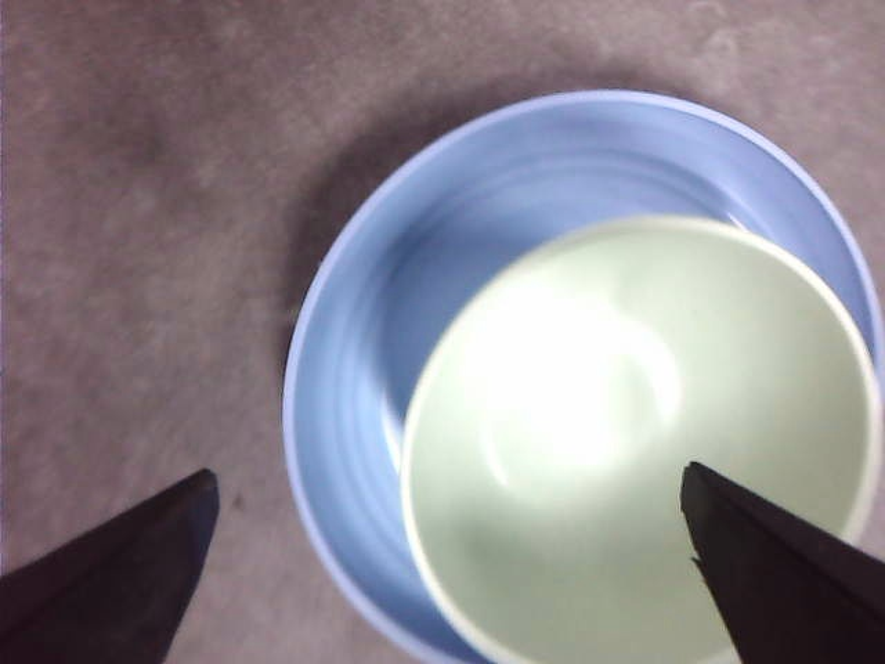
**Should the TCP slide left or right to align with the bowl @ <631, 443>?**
right

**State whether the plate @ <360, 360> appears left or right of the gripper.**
left

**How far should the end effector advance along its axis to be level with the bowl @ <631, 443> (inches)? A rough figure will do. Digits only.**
4

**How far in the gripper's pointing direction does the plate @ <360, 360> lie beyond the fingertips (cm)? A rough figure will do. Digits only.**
8

